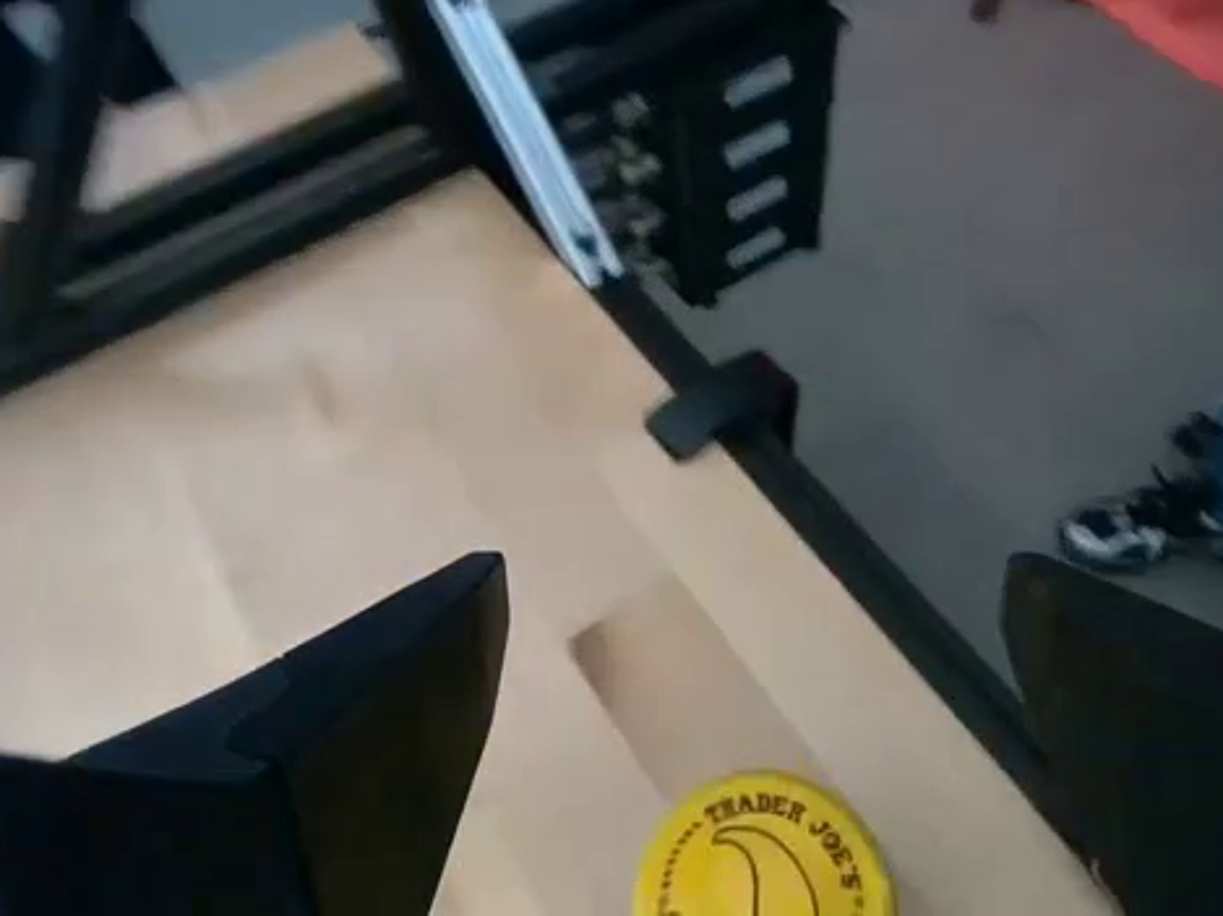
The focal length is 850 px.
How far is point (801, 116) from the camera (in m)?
0.531
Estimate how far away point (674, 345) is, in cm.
36.3
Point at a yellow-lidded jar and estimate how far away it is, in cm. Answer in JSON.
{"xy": [767, 846], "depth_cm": 15.6}
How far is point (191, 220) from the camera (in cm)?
41.4
